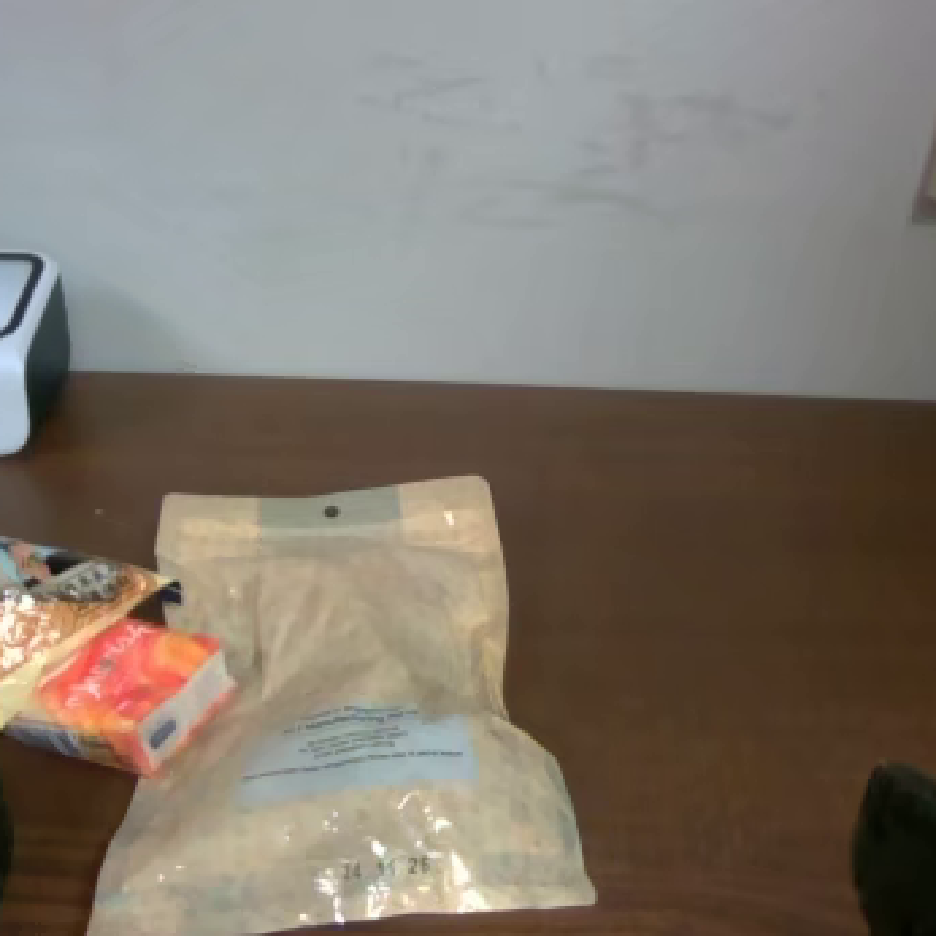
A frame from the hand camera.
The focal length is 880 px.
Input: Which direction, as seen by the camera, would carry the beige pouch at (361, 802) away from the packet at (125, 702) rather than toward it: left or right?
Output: right
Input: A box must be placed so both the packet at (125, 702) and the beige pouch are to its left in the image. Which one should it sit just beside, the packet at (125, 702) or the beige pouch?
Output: the beige pouch
